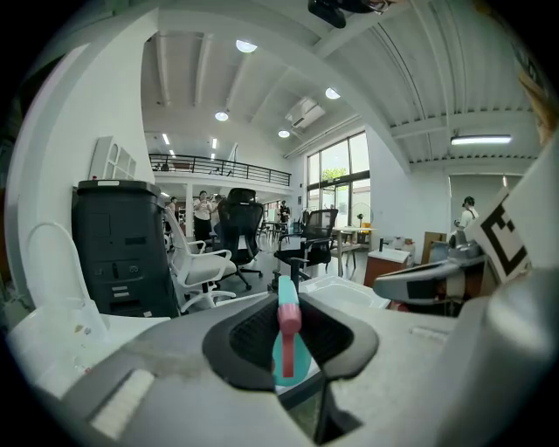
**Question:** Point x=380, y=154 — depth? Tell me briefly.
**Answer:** Point x=380, y=154 appears at a camera distance of 3.099 m.

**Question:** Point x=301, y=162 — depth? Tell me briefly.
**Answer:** Point x=301, y=162 appears at a camera distance of 5.680 m.

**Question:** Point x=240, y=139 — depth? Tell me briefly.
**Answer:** Point x=240, y=139 appears at a camera distance of 5.021 m.

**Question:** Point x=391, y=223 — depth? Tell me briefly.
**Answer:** Point x=391, y=223 appears at a camera distance of 3.053 m.

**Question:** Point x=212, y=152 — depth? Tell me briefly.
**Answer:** Point x=212, y=152 appears at a camera distance of 4.806 m.

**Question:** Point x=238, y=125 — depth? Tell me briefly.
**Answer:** Point x=238, y=125 appears at a camera distance of 4.729 m.

